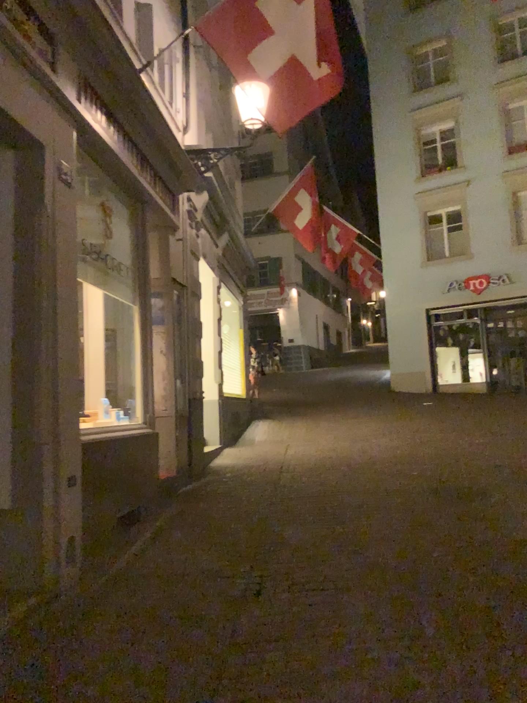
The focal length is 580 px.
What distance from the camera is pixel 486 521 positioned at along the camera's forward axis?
16.0 feet

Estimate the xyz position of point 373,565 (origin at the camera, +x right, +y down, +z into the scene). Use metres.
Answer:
(0.78, 1.55, 4.08)

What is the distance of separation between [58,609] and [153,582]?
2.21 ft

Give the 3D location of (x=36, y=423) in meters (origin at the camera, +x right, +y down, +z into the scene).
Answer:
(-1.51, 0.53, 3.90)

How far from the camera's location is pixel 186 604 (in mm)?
3650

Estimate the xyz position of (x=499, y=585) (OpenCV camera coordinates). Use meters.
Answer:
(1.49, 1.52, 3.68)

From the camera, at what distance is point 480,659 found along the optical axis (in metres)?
2.87

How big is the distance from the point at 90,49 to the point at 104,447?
3.10 meters

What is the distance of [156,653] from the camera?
3.07m

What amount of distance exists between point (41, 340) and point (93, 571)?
65.9 inches

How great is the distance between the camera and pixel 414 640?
10.0 ft

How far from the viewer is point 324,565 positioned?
4160 millimetres

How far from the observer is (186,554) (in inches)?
177

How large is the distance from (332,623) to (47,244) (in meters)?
3.04

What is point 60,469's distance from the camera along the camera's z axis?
3922 millimetres

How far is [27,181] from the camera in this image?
13.3 ft
